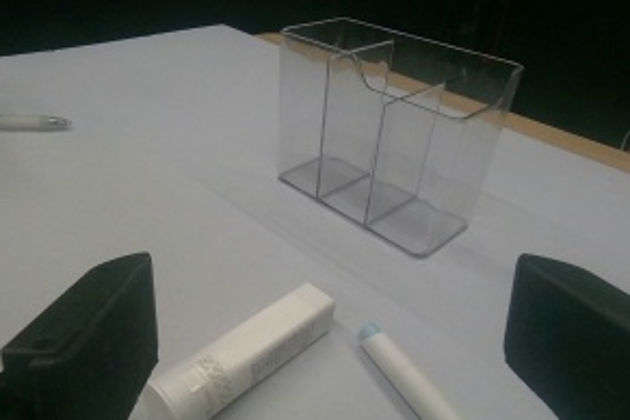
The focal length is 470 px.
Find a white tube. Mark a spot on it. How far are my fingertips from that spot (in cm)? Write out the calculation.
Where the fingertips would meet: pixel (316, 276), depth ≈ 11.2 cm
White tube: pixel (241, 360), depth ≈ 18.3 cm
Forward = object depth - fingertip depth = 18.3 - 11.2 = 7.1 cm
Right of the fingertips ≈ -2.3 cm
Down from the fingertips ≈ 3.7 cm
Distance = √(forward² + right² + down²) = √(7.1² + (-2.3)² + 3.7²) = 8.3 cm
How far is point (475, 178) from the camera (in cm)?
26.8
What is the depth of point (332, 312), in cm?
21.8
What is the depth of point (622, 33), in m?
1.599
